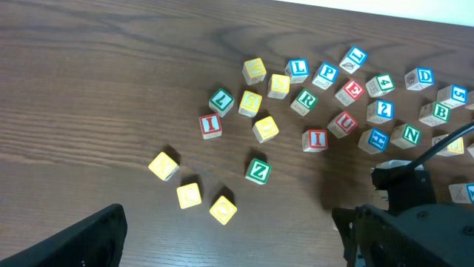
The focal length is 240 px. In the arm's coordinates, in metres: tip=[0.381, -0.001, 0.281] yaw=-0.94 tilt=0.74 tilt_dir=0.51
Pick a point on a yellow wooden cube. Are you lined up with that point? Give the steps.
Yellow wooden cube: at (223, 211)
Spot straight below the gripper: (216, 206)
Gap right in the image ≈ 0.011 m
Gap up in the image ≈ -0.005 m
Image right, in the arm's axes = (cos(yaw), sin(yaw)) = (cos(-0.94), sin(-0.94)) = (0.590, -0.808)
Image up, in the arm's axes = (-sin(yaw), cos(yaw)) = (0.808, 0.590)
Move = gap right × image right + gap up × image up = 0.011 × (0.590, -0.808) + (-0.005) × (0.808, 0.590) = (0.002, -0.012) m
Goal = tip + move = (0.381, -0.001) + (0.002, -0.012) = (0.383, -0.013) m
Length of the move = √(0.002² + (-0.012)²) = 0.012 m
Lined up (within 0.02 m)? 0.012 < 0.02, so yes
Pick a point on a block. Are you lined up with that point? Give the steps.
Block: at (354, 58)
Spot straight below the gripper: (216, 206)
Gap right in the image ≈ 0.235 m
Gap up in the image ≈ 0.254 m
Image right, in the arm's axes = (cos(yaw), sin(yaw)) = (cos(-0.94), sin(-0.94)) = (0.590, -0.808)
Image up, in the arm's axes = (-sin(yaw), cos(yaw)) = (0.808, 0.590)
Move = gap right × image right + gap up × image up = 0.235 × (0.590, -0.808) + 0.254 × (0.808, 0.590) = (0.344, -0.040) m
Goal = tip + move = (0.381, -0.001) + (0.344, -0.040) = (0.725, -0.041) m
Length of the move = √(0.344² + (-0.040)²) = 0.346 m
Lined up (within 0.02 m)? 0.346 ≥ 0.02, so no
